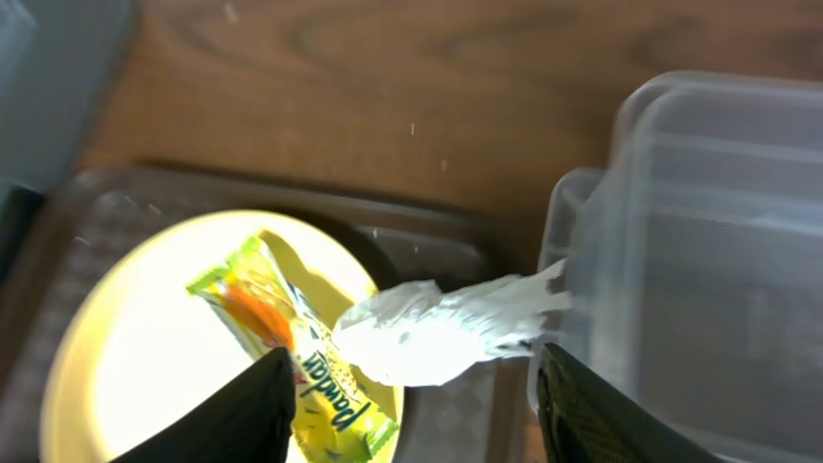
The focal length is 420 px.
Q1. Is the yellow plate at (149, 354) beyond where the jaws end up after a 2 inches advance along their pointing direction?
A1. Yes

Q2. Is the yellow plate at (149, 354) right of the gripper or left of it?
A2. Left

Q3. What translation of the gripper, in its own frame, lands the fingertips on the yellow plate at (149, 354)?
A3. 5.7 inches to the left, then 3.5 inches down, then 4.3 inches forward

